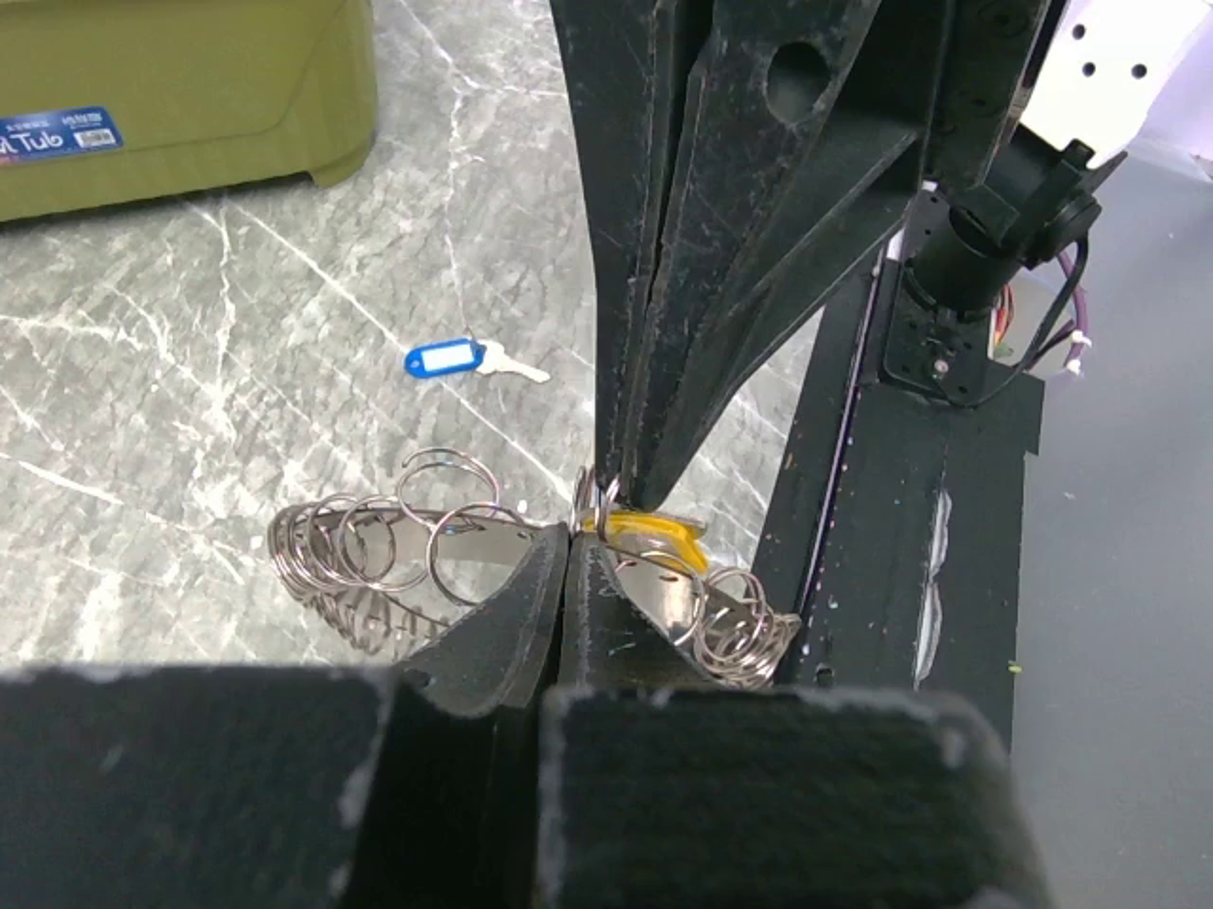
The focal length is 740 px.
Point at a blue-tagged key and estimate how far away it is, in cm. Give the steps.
Location: (444, 358)
Edge pixels: (404, 366), (484, 350)
Apparent span = √((484 − 404)² + (366 − 350)²) = 82 px
True span ≈ 5.0 cm
Distance = focal length × true span ÷ apparent span = 740 × 5.0 ÷ 82 = 45.1 cm
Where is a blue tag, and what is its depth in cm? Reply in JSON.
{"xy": [57, 133], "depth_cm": 41.1}
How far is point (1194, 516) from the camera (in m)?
0.47
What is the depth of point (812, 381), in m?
0.49
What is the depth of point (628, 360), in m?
0.12
